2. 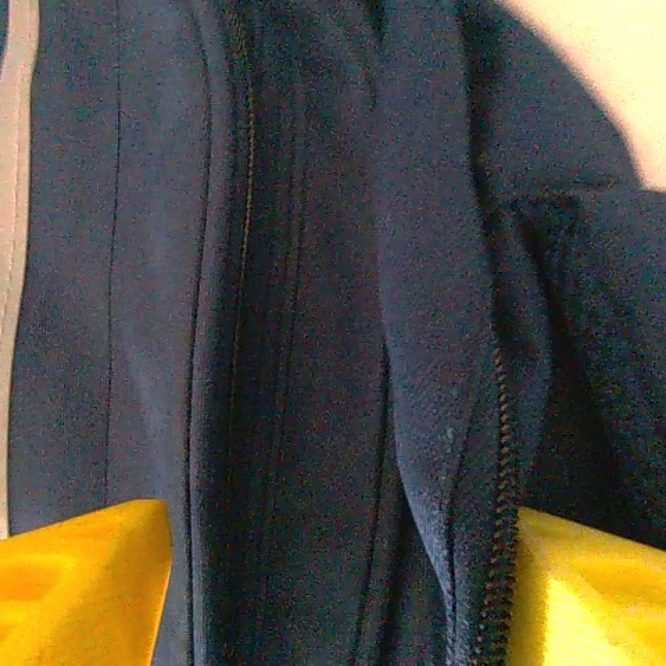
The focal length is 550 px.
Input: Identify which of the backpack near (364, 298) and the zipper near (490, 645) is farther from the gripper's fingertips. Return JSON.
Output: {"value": "backpack"}
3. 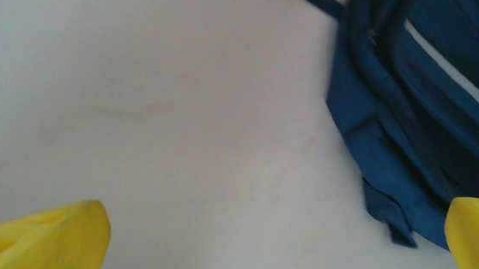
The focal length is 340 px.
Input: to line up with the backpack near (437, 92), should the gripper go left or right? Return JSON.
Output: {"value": "right"}
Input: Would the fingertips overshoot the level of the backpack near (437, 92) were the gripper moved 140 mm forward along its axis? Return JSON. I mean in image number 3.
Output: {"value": false}
